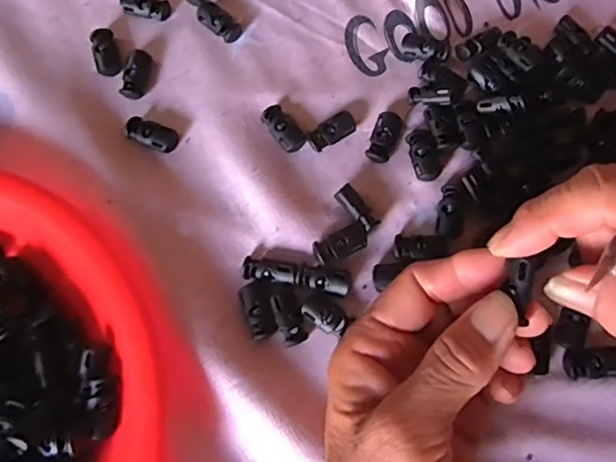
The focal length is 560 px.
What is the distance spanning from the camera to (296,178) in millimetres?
304

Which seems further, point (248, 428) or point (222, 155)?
point (222, 155)

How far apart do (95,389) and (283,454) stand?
3.64 inches

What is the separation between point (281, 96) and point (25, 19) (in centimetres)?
16.3

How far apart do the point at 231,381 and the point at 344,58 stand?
185mm

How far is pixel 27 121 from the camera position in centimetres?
31.3

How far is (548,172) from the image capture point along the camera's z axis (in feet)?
0.925

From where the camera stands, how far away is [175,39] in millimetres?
327

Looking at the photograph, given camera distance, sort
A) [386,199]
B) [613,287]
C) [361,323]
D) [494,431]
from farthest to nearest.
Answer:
[386,199] → [494,431] → [361,323] → [613,287]

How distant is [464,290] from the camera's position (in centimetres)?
22.6

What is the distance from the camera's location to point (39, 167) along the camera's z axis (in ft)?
0.986

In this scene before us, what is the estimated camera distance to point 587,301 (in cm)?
20.2

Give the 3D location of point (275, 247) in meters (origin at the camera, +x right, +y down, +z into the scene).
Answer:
(-0.016, 0.007, 0.294)

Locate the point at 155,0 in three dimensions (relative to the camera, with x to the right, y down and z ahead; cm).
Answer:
(-9.0, -13.8, 32.7)

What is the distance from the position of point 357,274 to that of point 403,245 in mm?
28

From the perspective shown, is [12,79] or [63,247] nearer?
[63,247]

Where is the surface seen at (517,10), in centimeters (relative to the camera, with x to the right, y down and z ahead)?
(12.6, -13.3, 31.2)

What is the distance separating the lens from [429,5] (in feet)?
1.022

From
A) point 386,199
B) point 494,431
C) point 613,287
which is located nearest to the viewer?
point 613,287

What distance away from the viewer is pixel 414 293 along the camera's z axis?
9.08 inches

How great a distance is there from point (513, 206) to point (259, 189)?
0.135 m

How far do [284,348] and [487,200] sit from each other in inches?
5.08
